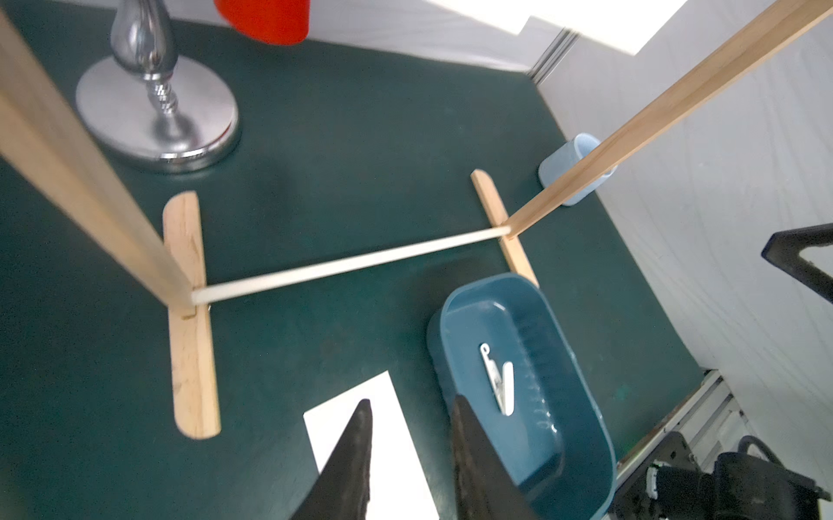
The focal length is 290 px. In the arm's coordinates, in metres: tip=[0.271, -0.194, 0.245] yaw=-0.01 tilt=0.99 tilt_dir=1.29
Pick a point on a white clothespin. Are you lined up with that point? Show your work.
White clothespin: pixel (501, 383)
Going straight down, the gripper lands at: (323, 413)
Offset right in the image ≈ 0.213 m
Offset up in the image ≈ 0.031 m
Image right, in the arm's axes = (cos(yaw), sin(yaw)) = (cos(-0.01), sin(-0.01)) = (1.000, -0.010)
Image up, in the arm's axes = (-sin(yaw), cos(yaw)) = (0.010, 1.000)
Move = offset right × image right + offset up × image up = 0.213 × (1.000, -0.010) + 0.031 × (0.010, 1.000) = (0.213, 0.029) m
New position = tip + move = (0.271, -0.194) + (0.213, 0.029) = (0.484, -0.165) m
Distance to move = √(0.213² + 0.029²) = 0.215 m
Lined up (within 0.02 m)? 0.215 ≥ 0.02, so no
